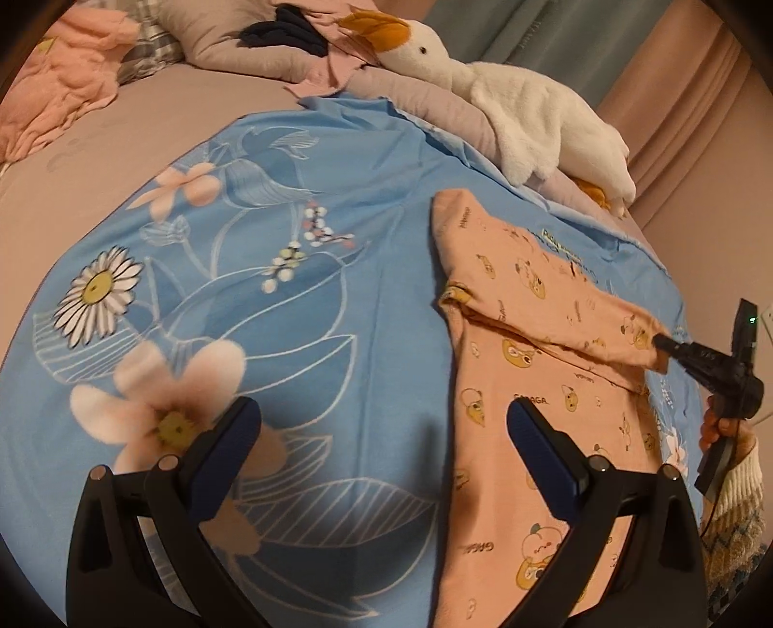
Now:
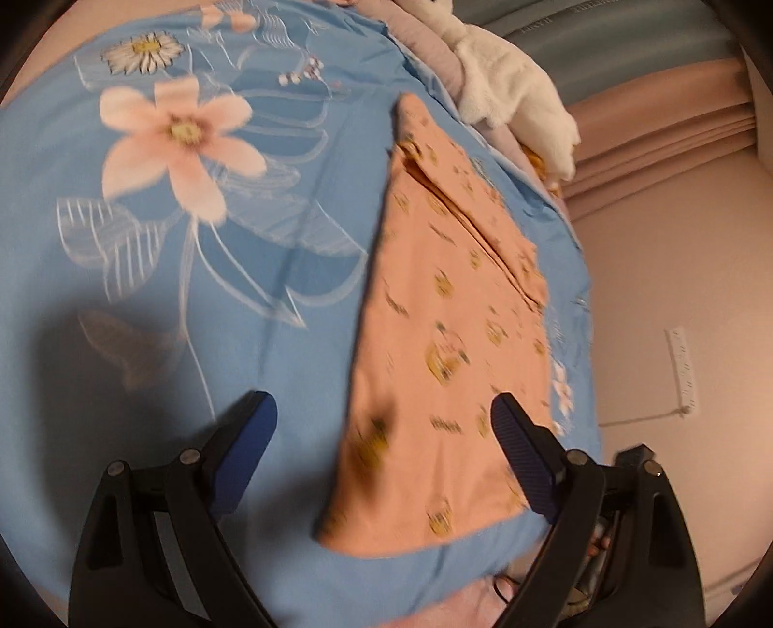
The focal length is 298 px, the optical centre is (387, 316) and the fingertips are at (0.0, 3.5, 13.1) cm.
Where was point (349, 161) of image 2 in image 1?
[394, 364]
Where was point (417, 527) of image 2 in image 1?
out of view
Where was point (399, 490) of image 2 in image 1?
out of view
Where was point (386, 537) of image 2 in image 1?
out of view
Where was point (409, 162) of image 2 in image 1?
[469, 311]
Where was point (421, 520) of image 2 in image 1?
out of view
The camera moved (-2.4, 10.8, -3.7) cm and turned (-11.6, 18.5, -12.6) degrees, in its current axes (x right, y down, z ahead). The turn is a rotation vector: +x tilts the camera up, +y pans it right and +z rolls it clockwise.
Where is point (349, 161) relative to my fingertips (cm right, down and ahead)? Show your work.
Match in image 1: (394, 364)
Lens distortion: too large to triangulate
Depth by eye ≈ 20.4 cm
Right of the camera ≈ -2.9 cm
Down from the camera ≈ -11.9 cm
From the fingertips = (right, down, depth) − fingertips = (-2.9, -11.9, 20.4) − (0.0, 3.5, 13.1) = (-2.9, -15.4, 7.3) cm
Between the fingers? no
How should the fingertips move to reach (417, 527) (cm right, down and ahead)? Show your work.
Match in image 1: out of view, so can't triangulate
Depth by eye ≈ 12.9 cm
Right of the camera ≈ 1.6 cm
Down from the camera ≈ 11.2 cm
From the fingertips = (right, down, depth) − fingertips = (1.6, 11.2, 12.9) − (0.0, 3.5, 13.1) = (1.6, 7.7, -0.2) cm
Between the fingers? no
